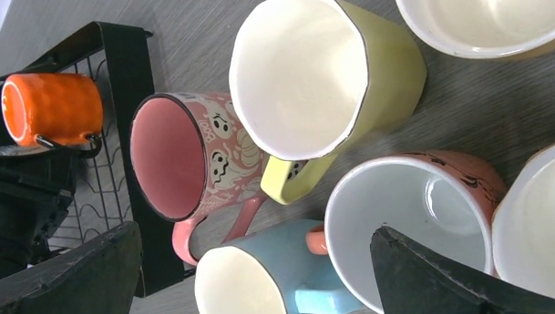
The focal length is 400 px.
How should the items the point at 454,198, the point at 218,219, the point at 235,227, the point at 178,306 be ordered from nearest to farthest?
1. the point at 454,198
2. the point at 235,227
3. the point at 218,219
4. the point at 178,306

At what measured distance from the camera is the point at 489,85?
0.802 ft

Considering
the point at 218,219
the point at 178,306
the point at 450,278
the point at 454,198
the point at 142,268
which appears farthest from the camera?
the point at 178,306

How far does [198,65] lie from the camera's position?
0.403 metres

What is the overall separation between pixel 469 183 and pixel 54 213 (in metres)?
0.339

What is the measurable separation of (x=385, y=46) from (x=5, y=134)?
26.80 inches

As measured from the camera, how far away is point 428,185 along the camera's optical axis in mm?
270

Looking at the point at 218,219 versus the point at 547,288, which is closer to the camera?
the point at 547,288

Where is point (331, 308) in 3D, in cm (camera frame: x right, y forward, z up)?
(3.0, 21.4, -8.4)

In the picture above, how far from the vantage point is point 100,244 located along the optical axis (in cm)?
11.2

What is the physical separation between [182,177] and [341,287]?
0.441ft

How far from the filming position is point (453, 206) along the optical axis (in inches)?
10.37

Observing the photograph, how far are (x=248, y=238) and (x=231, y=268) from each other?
0.023m

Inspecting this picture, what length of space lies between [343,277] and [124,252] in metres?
0.119

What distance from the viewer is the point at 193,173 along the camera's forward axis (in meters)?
0.270

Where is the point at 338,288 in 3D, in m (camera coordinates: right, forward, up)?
(0.034, 0.215, -0.073)

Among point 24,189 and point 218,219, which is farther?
point 218,219

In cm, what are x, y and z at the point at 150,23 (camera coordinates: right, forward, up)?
(-14.1, 44.2, 14.8)

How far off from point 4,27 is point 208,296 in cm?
71.1

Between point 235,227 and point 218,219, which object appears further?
point 218,219

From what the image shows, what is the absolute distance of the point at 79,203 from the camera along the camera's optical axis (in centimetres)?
56.8

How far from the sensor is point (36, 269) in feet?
0.301

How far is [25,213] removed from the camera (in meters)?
0.328
